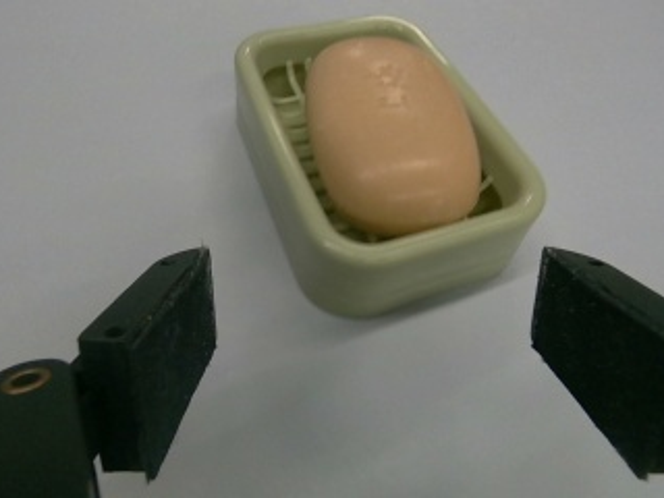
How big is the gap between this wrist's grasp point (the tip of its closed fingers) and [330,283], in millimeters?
31

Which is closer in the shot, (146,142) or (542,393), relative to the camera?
(542,393)

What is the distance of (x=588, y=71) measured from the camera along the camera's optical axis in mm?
253

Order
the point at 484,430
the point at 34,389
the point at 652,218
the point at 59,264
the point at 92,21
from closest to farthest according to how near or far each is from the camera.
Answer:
the point at 34,389 → the point at 484,430 → the point at 59,264 → the point at 652,218 → the point at 92,21

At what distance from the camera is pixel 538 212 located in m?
0.150

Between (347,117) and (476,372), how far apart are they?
0.096 metres

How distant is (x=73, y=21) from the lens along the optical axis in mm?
245

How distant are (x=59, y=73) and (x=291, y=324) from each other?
17.8 cm

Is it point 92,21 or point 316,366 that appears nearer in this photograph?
point 316,366

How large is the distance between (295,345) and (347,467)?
4.1 centimetres

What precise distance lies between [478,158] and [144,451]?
134 mm

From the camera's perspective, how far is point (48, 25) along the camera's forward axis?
0.241 m

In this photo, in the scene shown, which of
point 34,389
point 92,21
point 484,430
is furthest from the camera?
point 92,21

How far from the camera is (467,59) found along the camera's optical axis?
252mm

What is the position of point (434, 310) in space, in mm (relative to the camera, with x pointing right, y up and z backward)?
(37, -22, -163)

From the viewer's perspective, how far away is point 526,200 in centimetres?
15.0

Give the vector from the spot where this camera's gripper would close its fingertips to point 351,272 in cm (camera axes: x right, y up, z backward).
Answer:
(-0.2, 0.0, -2.3)

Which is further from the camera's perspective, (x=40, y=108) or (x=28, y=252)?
(x=40, y=108)

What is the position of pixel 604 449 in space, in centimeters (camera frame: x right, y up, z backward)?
(8.5, -6.3, -14.0)

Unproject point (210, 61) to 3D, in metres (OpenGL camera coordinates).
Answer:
(-0.064, 0.098, -0.234)

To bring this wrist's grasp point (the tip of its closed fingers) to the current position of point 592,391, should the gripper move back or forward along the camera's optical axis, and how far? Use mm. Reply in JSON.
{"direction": "back", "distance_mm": 31}

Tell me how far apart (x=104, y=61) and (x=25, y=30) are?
0.176 feet

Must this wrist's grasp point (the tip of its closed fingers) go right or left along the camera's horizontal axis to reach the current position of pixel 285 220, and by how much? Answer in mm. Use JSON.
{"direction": "left", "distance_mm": 25}

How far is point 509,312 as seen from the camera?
0.165 metres

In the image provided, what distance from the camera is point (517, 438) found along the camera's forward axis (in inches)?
5.54

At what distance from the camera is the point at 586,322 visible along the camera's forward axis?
0.083 m

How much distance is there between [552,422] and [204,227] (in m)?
0.140
